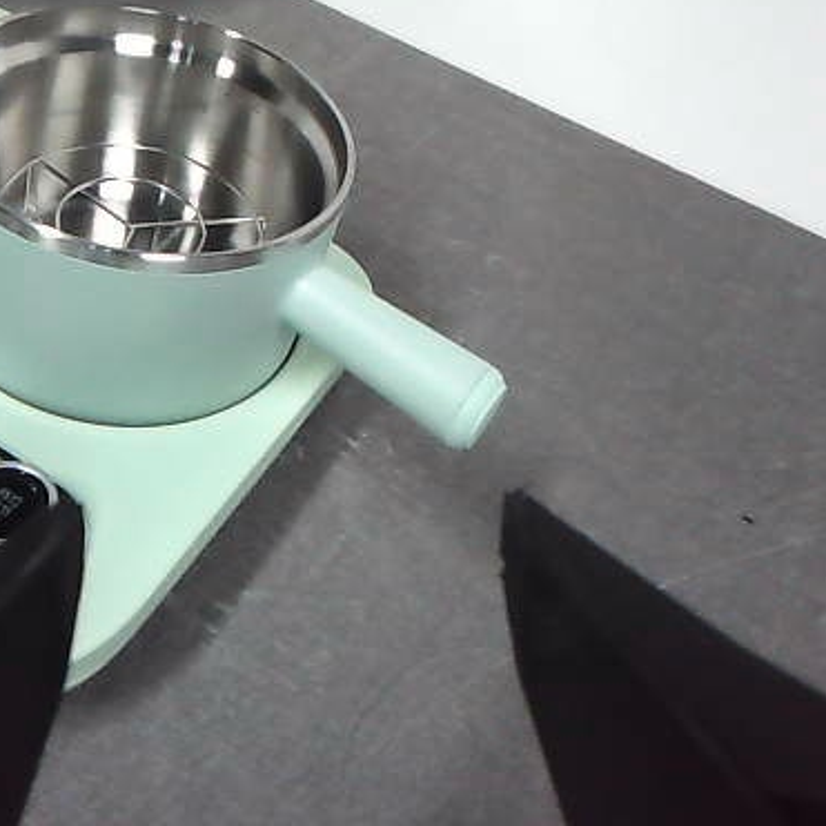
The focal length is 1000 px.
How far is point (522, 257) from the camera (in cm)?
59.4
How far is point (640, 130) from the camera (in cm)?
71.9
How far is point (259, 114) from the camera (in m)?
0.407
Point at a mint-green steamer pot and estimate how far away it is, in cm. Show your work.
Pixel: (143, 174)
Opposite edges: (204, 412), (229, 32)
Apparent size = √((229 − 204)² + (412 − 32)²) = 381 px
Physical size ≈ 15.5 cm
Distance = focal length × physical size / apparent size = 1000 × 15.5 / 381 = 40.7 cm
